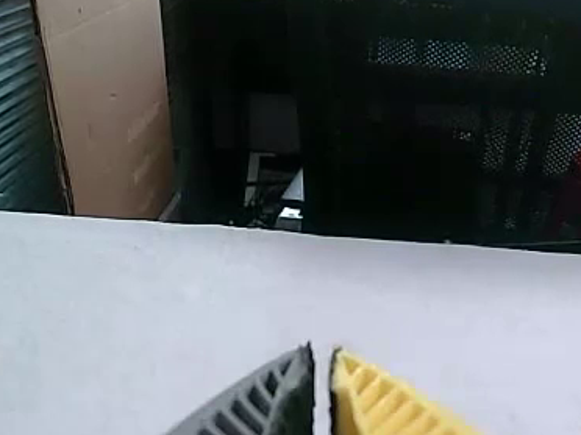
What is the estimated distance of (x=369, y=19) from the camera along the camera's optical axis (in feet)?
2.26

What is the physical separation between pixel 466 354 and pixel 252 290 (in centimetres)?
16.0

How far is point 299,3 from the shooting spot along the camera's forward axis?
0.69 metres

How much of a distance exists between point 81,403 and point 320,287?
178 millimetres

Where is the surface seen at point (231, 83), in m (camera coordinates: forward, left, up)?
(2.028, 0.164, 0.382)

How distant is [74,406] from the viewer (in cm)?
41.5

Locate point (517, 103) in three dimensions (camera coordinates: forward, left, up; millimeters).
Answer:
(710, -235, 119)

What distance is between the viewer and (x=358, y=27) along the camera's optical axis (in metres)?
0.70

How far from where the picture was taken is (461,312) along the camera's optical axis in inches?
19.03

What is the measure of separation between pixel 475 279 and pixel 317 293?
0.395 ft

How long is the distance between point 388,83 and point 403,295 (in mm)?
297

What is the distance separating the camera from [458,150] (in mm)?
751

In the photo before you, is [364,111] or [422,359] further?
[364,111]

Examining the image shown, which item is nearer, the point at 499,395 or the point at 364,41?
the point at 499,395

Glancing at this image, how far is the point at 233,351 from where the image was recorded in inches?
17.79

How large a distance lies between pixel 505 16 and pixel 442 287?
301 mm

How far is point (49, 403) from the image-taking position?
1.373ft

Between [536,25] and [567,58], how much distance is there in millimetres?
45

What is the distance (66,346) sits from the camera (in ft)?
1.52

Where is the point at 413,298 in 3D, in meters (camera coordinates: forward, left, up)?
(0.499, -0.088, -0.059)

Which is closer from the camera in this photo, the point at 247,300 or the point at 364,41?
the point at 247,300
